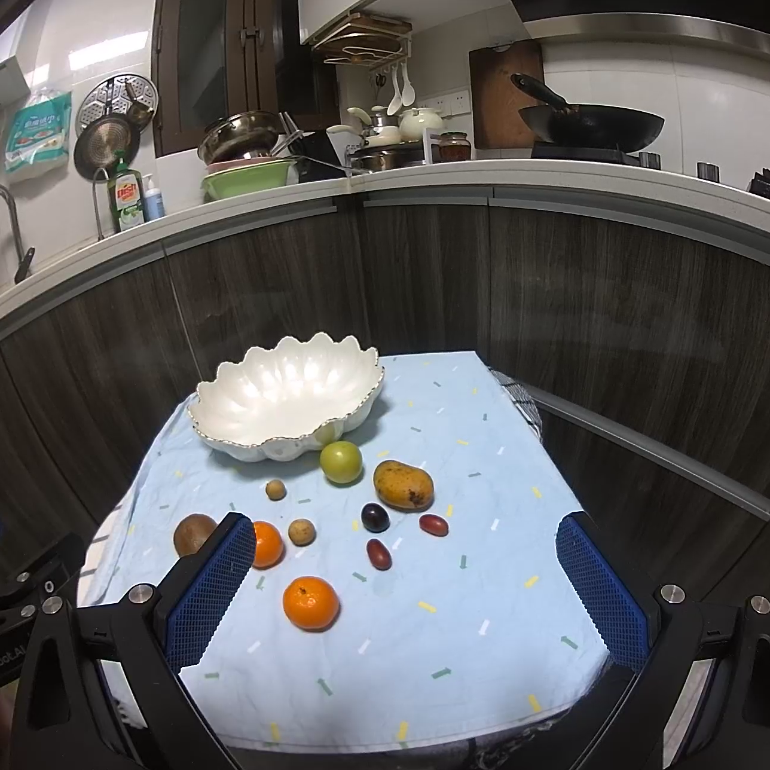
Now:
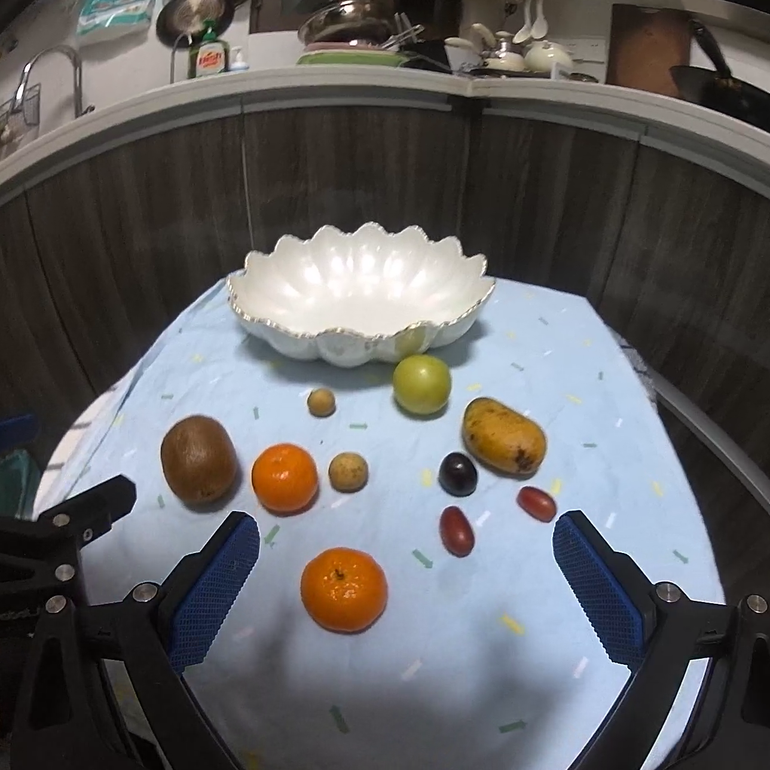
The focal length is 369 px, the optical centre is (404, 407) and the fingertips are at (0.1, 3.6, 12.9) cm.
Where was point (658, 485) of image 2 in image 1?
[537, 489]
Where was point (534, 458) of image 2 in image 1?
[423, 495]
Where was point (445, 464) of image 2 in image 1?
[363, 512]
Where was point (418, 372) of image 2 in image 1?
[336, 455]
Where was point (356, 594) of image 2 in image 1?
[316, 600]
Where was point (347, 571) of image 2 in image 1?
[307, 588]
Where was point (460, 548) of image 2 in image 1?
[383, 565]
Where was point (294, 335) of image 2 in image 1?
[246, 446]
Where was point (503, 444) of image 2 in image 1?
[399, 491]
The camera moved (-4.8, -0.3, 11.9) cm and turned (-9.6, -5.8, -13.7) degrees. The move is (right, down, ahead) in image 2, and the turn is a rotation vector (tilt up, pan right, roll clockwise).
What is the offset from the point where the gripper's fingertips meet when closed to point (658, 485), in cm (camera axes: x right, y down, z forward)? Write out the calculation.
In image 1: (537, 489)
Lens distortion: too large to triangulate
Depth ≈ 24.6 cm
Right of the camera ≈ 20.8 cm
Down from the camera ≈ 6.3 cm
From the fingertips = (right, down, depth) - fingertips = (20.8, 6.3, 24.6) - (0.1, 3.6, 12.9) = (20.7, 2.7, 11.7) cm
If I closed now, would that point be between the fingertips? no
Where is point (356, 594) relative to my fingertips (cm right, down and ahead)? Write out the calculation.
In image 1: (316, 600)
Lens distortion: too large to triangulate
Depth ≈ 16.2 cm
Right of the camera ≈ -2.3 cm
Down from the camera ≈ 9.1 cm
From the fingertips = (right, down, depth) - fingertips = (-2.3, 9.1, 16.2) - (0.1, 3.6, 12.9) = (-2.4, 5.5, 3.3) cm
If I closed now, would that point be between the fingertips? no
